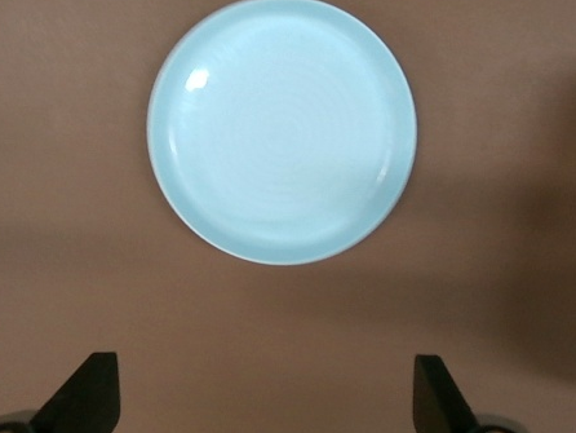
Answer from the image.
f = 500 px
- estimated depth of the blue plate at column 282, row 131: 14in.
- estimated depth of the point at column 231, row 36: 14in.
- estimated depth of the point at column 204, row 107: 14in.
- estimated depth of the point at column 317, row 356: 16in.
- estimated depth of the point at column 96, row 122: 14in.
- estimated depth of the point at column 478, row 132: 15in.
